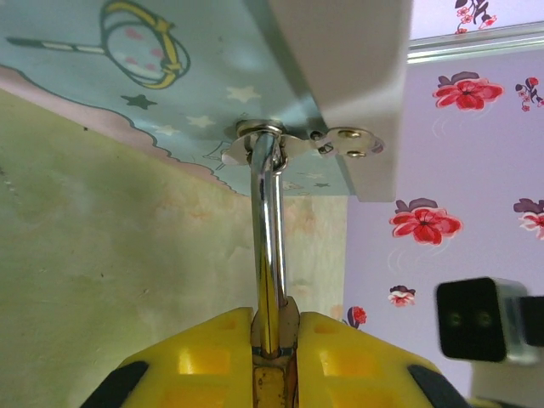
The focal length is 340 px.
Roughly how much farther back than the shackle at <270, 230> is the point at <425, 213>?
1) 11.7 cm
2) 32.7 cm
3) 54.6 cm
4) 19.6 cm
=> 3
For this photo, is the point at <436, 24> or the hasp at <340, 140> closer to the camera?
1) the hasp at <340, 140>
2) the point at <436, 24>
=> 1
The point at <353, 127> — depth?
1) 11.7 cm
2) 6.9 cm
=> 2
How far is the hasp at <340, 140> from the shackle at <270, 230>?
1) 2.6 cm
2) 4.5 cm
=> 1
Which of the point at <367, 303> and the point at <273, 103> is at the front, depth-wise?
1) the point at <367, 303>
2) the point at <273, 103>
=> 2
Camera-to-point at <406, 299> range?
1) 126.0 cm
2) 185.2 cm
3) 85.8 cm
4) 58.4 cm
=> 4
Could you estimate how far the point at <34, 288> is from the camera?
1) 30.1 cm
2) 7.2 cm
3) 3.5 cm
4) 14.7 cm
=> 2
